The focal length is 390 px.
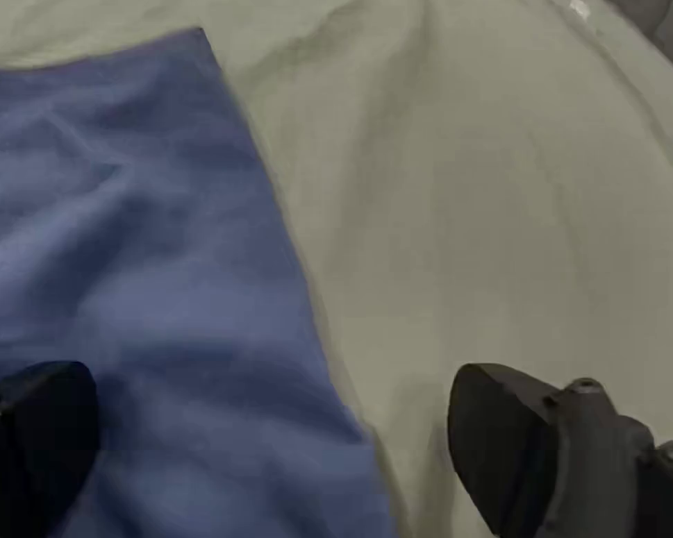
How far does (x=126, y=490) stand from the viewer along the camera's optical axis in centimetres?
8.9

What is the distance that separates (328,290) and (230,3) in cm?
19.8

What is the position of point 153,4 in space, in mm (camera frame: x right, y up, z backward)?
(-111, 160, -186)

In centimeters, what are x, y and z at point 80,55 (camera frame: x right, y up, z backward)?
(-13.1, 10.6, -15.2)

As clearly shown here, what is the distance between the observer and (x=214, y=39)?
18.2cm

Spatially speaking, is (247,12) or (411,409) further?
(247,12)

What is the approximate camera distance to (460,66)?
0.754 ft

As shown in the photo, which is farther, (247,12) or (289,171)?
(247,12)

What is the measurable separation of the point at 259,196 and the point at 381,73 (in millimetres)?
117

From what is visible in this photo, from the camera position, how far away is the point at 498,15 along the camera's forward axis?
1.000 ft

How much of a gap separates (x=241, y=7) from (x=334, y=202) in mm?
157

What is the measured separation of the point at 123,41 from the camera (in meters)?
0.16

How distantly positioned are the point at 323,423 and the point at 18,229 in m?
0.12

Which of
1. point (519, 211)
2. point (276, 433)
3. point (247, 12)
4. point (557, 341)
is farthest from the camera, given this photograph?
point (247, 12)

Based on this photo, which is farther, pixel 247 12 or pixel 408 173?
pixel 247 12

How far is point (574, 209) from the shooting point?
0.19m

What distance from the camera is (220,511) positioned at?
0.09 m

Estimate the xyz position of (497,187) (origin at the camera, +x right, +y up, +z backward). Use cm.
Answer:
(7.9, 3.6, -18.0)

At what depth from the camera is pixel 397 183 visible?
16.4cm

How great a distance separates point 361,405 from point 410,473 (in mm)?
27

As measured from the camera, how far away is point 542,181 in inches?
7.58

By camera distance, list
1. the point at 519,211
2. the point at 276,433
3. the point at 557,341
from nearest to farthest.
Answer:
the point at 276,433, the point at 557,341, the point at 519,211

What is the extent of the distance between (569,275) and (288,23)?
0.685 feet
